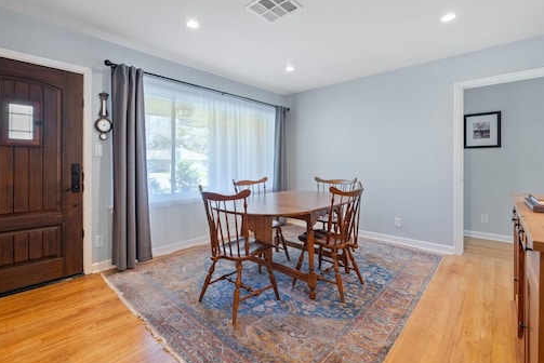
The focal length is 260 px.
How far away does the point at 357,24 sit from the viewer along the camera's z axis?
2478 mm

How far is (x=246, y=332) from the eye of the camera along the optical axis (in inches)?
71.8

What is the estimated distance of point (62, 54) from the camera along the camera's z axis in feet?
7.70

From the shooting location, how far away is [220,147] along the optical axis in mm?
3825

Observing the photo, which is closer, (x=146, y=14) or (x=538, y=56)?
(x=146, y=14)

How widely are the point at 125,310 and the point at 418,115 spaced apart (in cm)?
394

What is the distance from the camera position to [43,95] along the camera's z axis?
2.25 m

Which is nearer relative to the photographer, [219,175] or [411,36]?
[411,36]

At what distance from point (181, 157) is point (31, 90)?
159 centimetres

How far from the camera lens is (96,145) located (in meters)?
2.61

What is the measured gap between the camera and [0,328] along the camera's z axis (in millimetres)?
1760

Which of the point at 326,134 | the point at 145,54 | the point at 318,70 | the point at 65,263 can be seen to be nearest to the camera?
the point at 65,263

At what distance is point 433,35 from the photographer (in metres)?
2.73

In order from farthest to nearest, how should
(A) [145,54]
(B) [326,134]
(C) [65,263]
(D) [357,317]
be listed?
(B) [326,134] → (A) [145,54] → (C) [65,263] → (D) [357,317]

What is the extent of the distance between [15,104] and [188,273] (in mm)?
2175

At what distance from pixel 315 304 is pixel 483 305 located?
133 centimetres

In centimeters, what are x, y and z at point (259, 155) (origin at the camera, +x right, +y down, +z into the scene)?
(-24, -47, 451)

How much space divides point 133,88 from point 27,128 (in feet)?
3.32

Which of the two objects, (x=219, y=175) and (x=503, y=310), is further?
(x=219, y=175)

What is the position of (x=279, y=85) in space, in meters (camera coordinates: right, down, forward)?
(0.11, -1.65, 4.45)

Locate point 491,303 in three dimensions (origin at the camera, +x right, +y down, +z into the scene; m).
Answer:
(1.74, 0.96, 2.29)

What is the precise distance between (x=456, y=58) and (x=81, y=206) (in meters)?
4.56

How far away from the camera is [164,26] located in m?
2.41
